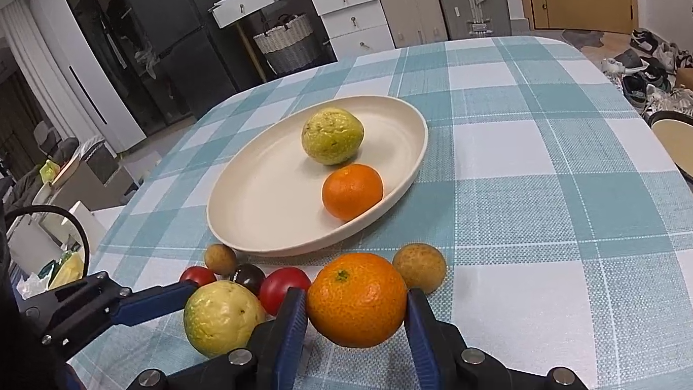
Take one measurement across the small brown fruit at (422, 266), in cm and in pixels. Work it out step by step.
Actual size ≈ 2.8 cm
Edge pixels: (407, 244), (437, 288)
Size in the image = sqrt((437 - 407)^2 + (288 - 244)^2) = 53 px
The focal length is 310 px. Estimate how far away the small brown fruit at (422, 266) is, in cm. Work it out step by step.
Depth = focal length * actual size / size in the image = 310 * 2.8 / 53 = 16.4 cm
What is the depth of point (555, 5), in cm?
173.5
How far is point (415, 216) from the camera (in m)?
0.206
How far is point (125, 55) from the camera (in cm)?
238.2
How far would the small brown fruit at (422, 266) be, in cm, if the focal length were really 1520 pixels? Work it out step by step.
Depth = focal length * actual size / size in the image = 1520 * 2.8 / 53 = 80.3 cm
